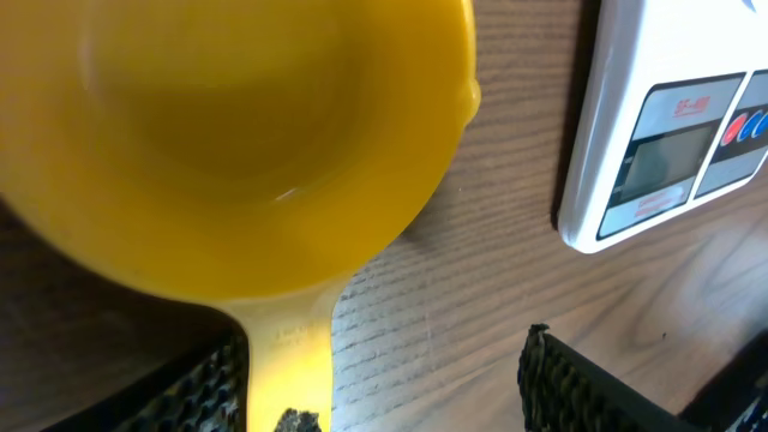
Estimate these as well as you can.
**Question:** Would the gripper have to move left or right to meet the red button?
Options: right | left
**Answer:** right

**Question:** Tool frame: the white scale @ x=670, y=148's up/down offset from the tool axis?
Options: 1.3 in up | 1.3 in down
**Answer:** 1.3 in up

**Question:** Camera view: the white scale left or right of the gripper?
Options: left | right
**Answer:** right

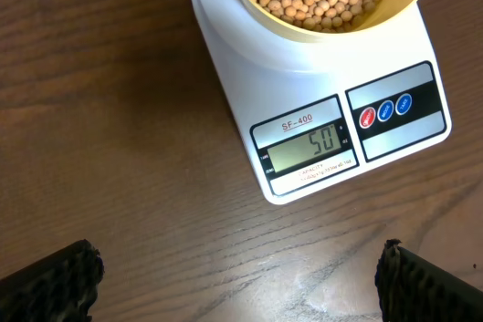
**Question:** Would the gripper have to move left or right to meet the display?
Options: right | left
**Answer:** right

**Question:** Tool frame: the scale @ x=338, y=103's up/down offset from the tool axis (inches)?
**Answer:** 0.6 in up

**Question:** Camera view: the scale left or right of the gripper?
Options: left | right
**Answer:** right

